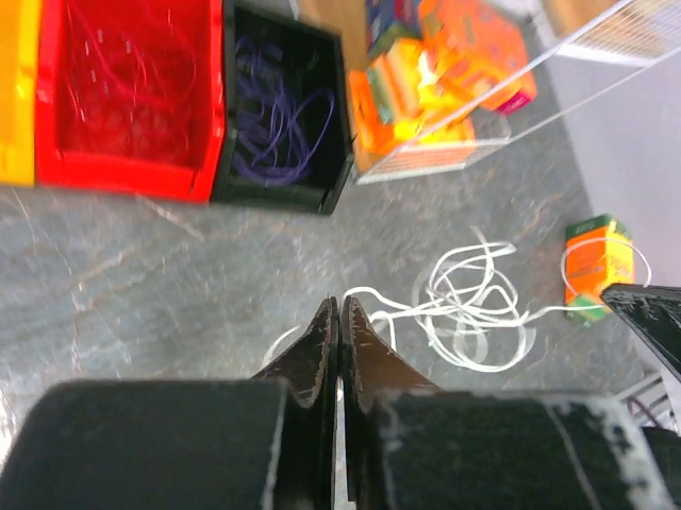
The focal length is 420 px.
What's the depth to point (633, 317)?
29.1cm.
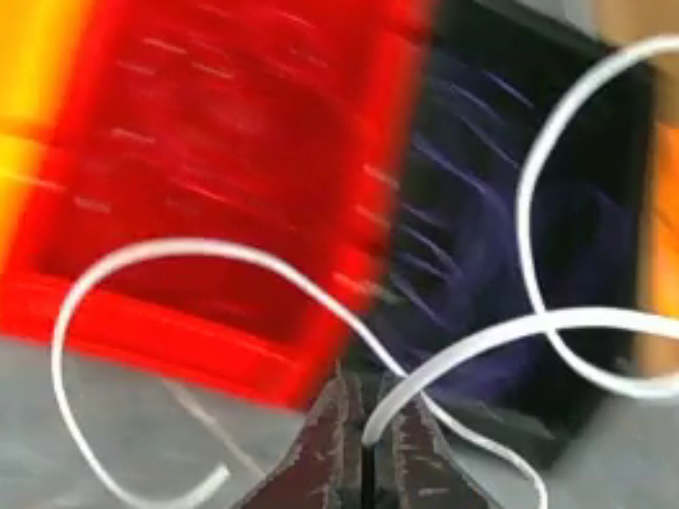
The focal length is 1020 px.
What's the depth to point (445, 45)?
43.5cm.
